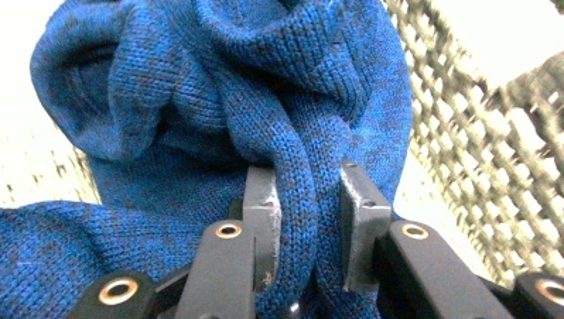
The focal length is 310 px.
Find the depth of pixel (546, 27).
10.4 inches from the camera.
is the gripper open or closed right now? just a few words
closed on the fabric
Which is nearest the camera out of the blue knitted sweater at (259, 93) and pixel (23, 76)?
The blue knitted sweater at (259, 93).
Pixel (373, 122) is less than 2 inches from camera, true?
No
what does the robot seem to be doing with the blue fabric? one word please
grasping
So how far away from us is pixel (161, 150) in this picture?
Somewhere near 4.1 inches.
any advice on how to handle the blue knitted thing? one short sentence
move it gently so the knit doesn't snag or stretch.
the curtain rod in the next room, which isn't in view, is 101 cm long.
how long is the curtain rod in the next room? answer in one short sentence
the curtain rod is 101 cm long.
